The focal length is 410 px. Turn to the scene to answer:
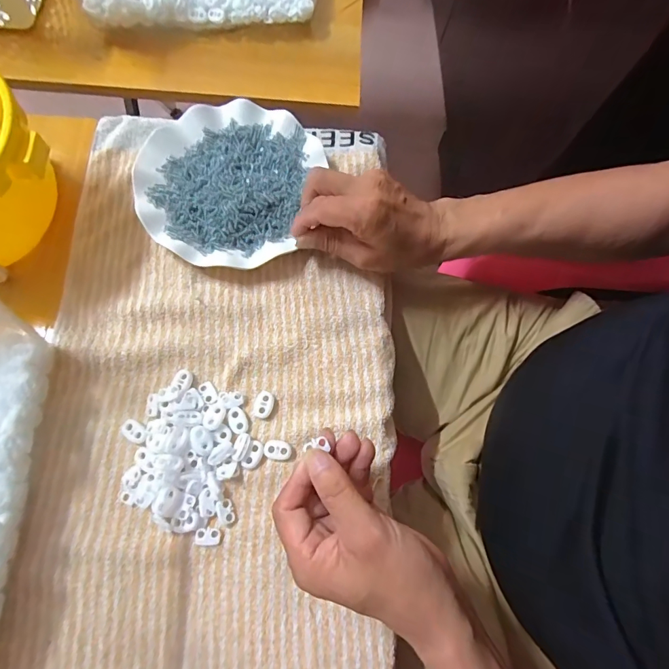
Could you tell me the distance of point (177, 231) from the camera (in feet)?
1.201

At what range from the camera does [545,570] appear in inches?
12.89

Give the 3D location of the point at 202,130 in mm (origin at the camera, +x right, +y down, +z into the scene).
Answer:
(-136, -209, 406)

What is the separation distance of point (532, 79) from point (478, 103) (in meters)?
0.151

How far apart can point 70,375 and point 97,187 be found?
7.42 inches

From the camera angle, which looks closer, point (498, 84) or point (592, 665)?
point (592, 665)

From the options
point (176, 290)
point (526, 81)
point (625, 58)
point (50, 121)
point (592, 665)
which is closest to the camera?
point (592, 665)

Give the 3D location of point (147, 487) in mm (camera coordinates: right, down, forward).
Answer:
(-146, 119, 314)

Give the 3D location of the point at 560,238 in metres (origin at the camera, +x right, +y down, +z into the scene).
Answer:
(0.197, -0.085, 0.373)

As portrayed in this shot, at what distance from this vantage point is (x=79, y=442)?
326 mm

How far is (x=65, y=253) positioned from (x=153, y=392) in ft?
0.605

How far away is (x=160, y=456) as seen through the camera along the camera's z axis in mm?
315

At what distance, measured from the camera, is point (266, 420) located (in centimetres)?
34.5

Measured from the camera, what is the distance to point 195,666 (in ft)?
0.951

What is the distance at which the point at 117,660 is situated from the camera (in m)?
0.287

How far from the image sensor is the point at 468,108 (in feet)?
4.281

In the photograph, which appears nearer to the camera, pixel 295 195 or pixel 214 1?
pixel 295 195

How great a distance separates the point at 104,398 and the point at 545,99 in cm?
144.0

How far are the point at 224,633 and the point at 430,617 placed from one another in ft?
0.513

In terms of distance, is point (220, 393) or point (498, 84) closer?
point (220, 393)

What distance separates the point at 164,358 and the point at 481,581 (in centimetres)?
34.7

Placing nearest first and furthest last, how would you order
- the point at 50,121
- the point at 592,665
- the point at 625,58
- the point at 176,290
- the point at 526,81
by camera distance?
the point at 592,665
the point at 176,290
the point at 50,121
the point at 625,58
the point at 526,81

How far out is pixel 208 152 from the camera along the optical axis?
0.400 meters
